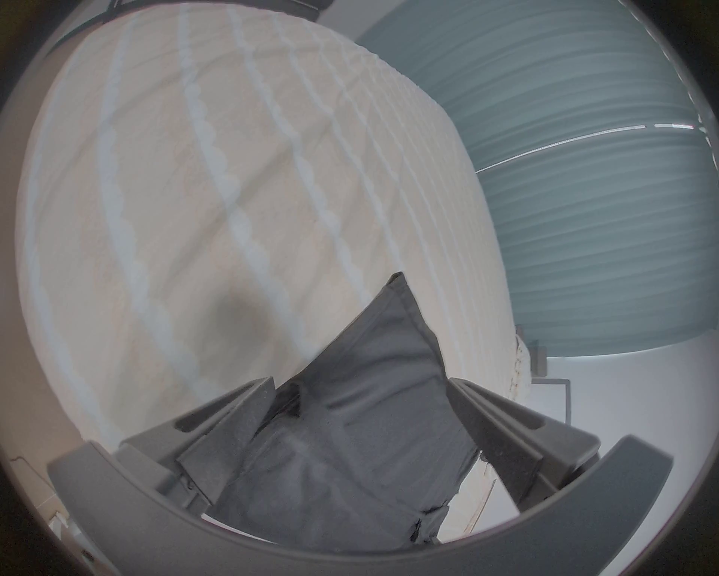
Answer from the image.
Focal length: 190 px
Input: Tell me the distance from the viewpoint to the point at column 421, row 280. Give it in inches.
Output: 10.8 in
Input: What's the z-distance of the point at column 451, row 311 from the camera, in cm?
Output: 34.3 cm
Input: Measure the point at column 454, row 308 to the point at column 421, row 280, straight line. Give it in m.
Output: 0.133 m
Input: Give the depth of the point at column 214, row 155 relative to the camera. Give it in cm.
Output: 10.6 cm
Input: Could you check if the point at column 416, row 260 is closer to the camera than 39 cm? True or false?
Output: True
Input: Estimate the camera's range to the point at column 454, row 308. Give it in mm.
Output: 354 mm
